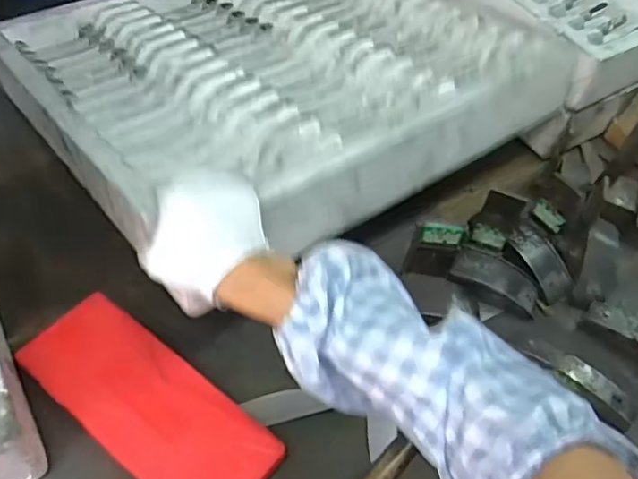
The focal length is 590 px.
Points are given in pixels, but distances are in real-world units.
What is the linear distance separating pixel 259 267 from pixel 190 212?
6.9cm

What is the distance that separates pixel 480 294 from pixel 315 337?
35.6 cm

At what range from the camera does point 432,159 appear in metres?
0.614

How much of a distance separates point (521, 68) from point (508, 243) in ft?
0.660

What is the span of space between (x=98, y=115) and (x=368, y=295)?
0.424 meters

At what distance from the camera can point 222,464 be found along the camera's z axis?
20.11 inches

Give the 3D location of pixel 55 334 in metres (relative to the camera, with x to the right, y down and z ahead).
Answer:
(-0.252, 0.091, 0.581)

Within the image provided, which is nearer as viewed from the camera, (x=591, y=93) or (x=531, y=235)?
(x=531, y=235)

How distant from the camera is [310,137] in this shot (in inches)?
22.69

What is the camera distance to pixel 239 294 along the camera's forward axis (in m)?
0.421

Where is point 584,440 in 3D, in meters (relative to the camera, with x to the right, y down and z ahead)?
(0.159, 0.120, 0.348)

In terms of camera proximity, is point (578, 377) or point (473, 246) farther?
point (473, 246)

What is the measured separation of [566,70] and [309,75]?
0.323 metres

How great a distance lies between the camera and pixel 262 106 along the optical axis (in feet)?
2.019

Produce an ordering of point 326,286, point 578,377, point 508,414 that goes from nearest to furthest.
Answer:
point 508,414, point 326,286, point 578,377

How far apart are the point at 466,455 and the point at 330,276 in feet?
0.460

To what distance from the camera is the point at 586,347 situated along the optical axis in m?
0.657

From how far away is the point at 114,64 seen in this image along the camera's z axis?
76.0cm

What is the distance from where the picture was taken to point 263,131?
0.579m

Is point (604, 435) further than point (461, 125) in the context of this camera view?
No

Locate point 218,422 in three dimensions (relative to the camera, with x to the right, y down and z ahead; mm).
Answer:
(-88, 161, 531)

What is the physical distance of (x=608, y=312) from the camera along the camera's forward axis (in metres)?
0.648

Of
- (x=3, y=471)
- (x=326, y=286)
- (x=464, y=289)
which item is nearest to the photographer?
(x=326, y=286)
